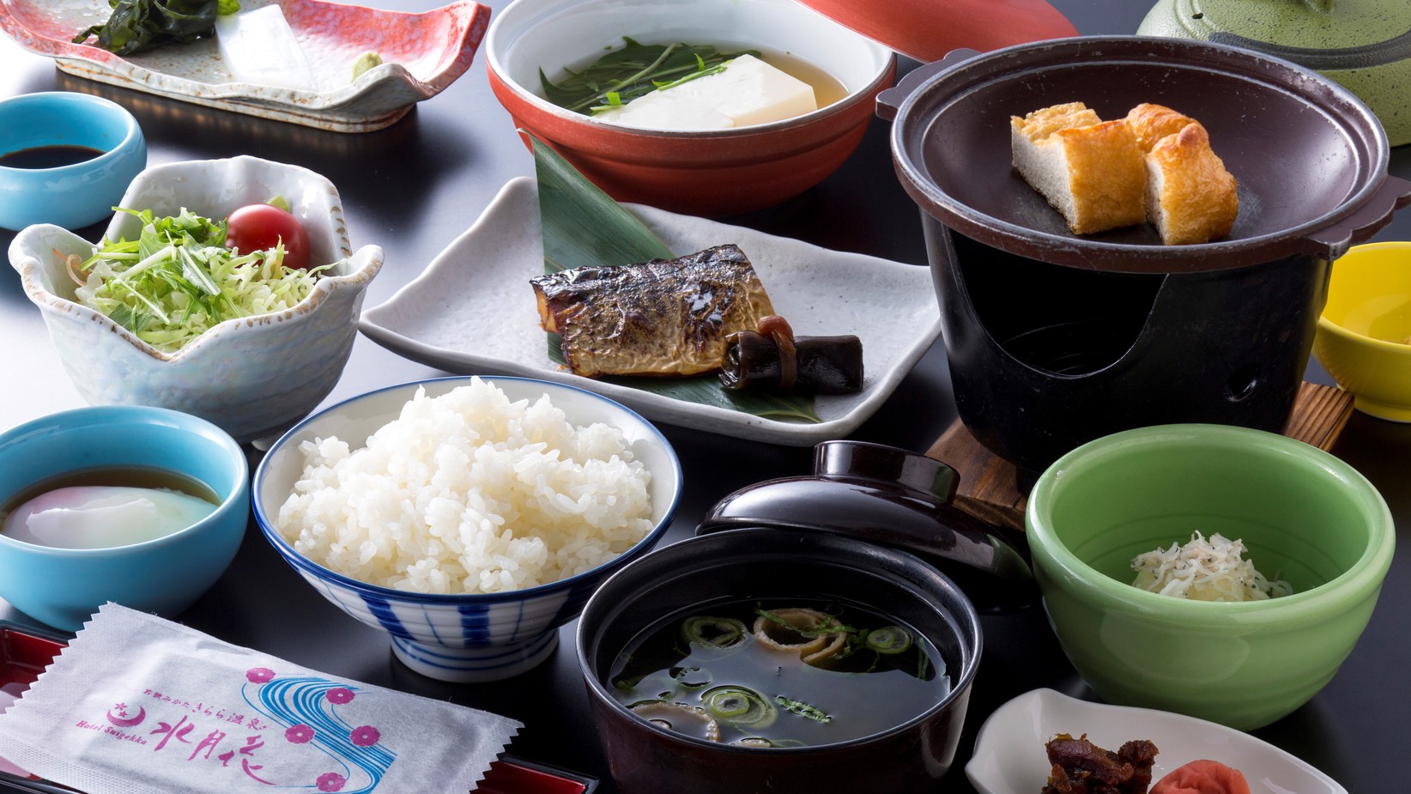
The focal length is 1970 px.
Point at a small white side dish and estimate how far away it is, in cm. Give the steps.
Pixel: (793, 274)
Edge pixels: (366, 312), (937, 333)
Span in pixels = sqrt((937 - 366)^2 + (333 - 312)^2) = 571 px
Physical span ≈ 21.5 cm
Depth = focal length * physical span / span in pixels = 1970 * 21.5 / 571 = 74.2 cm
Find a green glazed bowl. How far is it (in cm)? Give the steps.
Pixel: (1226, 501)
Edge pixels: (1032, 548), (1379, 585)
Span in pixels = sqrt((1379 - 1032)^2 + (585 - 548)^2) = 349 px
Physical span ≈ 9.5 cm
Depth = focal length * physical span / span in pixels = 1970 * 9.5 / 349 = 53.6 cm
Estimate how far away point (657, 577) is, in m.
0.52
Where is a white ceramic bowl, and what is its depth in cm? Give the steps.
Pixel: (463, 618)
Edge pixels: (273, 542), (662, 533)
Span in pixels = sqrt((662 - 273)^2 + (542 - 533)^2) = 389 px
Physical span ≈ 10.9 cm
Depth = focal length * physical span / span in pixels = 1970 * 10.9 / 389 = 55.2 cm
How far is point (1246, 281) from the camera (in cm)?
55.1
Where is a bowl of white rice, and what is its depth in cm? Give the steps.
Pixel: (467, 512)
Edge pixels: (260, 525), (679, 495)
Span in pixels = sqrt((679 - 260)^2 + (525 - 495)^2) = 420 px
Physical span ≈ 11.8 cm
Depth = focal length * physical span / span in pixels = 1970 * 11.8 / 420 = 55.3 cm
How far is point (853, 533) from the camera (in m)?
0.53
